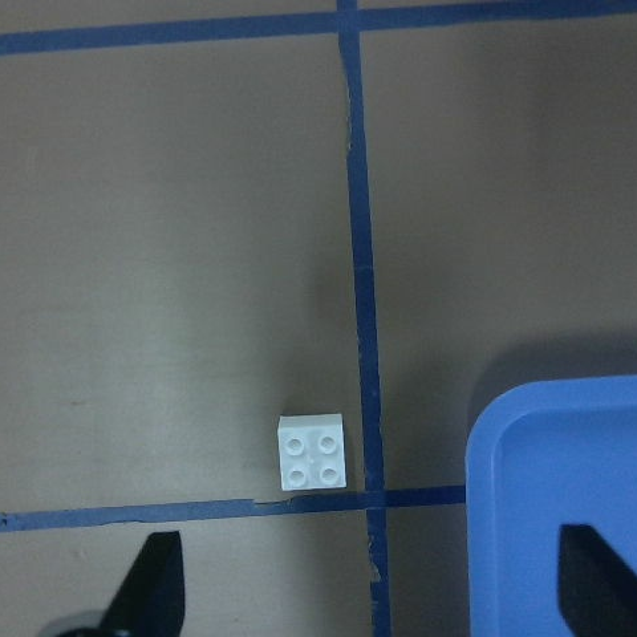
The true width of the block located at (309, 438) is 3.1 centimetres.
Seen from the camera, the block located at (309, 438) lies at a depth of 30.0 centimetres.
